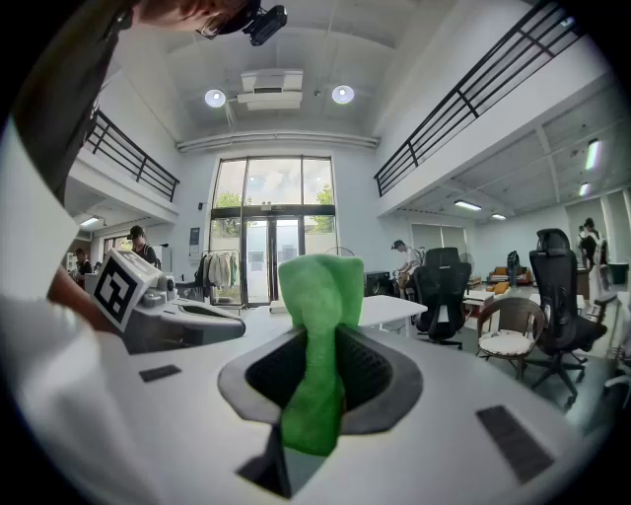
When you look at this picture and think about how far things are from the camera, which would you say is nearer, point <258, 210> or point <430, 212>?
Point <258, 210>, it seems.
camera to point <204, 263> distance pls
Somewhere near 2.96m.
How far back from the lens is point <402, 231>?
Maybe 4.25m.
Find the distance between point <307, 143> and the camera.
About 4.05m from the camera.
